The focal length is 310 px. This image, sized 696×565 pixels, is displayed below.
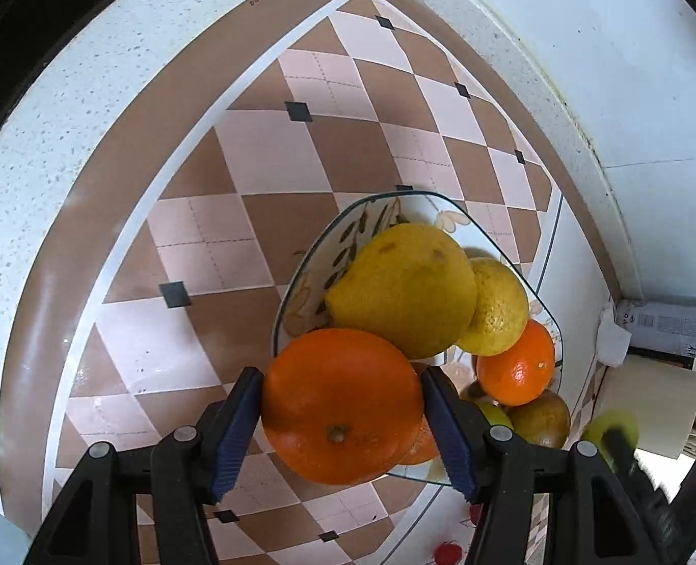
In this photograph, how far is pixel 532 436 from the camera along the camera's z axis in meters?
0.18

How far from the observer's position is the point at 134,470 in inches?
2.23

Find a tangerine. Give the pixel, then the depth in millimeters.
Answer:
[516,361], 175 millimeters

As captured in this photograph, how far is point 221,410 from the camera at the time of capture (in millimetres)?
83

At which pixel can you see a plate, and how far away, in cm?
(338,228), 14.2 cm

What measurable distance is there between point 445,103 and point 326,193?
127 millimetres

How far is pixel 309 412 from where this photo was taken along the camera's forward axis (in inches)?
3.60

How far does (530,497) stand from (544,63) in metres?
0.32

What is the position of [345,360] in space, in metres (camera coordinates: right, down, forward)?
(-0.001, 0.025, 0.099)

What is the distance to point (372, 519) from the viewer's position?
7.75 inches

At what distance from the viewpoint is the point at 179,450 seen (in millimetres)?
62

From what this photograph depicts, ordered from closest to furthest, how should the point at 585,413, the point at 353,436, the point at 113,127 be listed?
the point at 353,436 → the point at 113,127 → the point at 585,413

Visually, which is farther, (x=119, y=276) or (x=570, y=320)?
(x=570, y=320)

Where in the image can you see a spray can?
(664, 328)

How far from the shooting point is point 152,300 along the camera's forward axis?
13.2 centimetres

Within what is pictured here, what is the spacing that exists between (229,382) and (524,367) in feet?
0.59

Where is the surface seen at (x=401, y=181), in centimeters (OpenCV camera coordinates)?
(3.4, -6.4, 18.7)

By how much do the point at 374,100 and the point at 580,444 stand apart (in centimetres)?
20.6

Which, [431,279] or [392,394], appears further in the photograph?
[431,279]

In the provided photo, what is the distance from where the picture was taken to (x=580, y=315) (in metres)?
0.31
